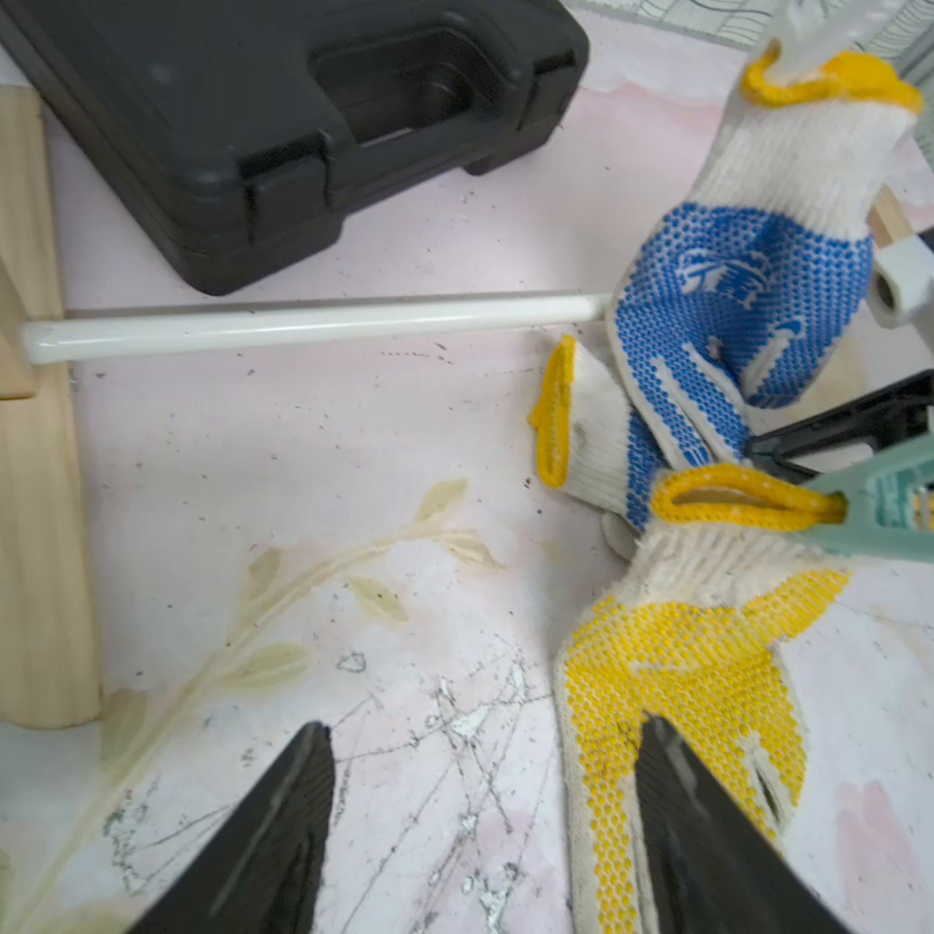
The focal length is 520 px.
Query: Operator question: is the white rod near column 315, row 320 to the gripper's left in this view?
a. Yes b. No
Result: a
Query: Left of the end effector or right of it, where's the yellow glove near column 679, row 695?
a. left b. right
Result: b
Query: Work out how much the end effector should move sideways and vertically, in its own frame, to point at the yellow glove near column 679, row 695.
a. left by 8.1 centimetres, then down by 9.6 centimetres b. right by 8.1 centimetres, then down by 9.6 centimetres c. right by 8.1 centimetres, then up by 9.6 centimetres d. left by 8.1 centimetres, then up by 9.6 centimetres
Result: b
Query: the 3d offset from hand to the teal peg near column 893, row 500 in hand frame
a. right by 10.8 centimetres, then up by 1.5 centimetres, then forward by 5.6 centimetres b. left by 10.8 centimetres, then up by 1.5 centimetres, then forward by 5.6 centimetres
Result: a
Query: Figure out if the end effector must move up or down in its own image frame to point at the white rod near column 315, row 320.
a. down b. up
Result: b
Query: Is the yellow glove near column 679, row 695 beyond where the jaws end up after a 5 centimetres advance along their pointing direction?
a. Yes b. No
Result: a
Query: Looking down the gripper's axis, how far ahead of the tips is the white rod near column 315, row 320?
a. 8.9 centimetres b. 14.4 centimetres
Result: b
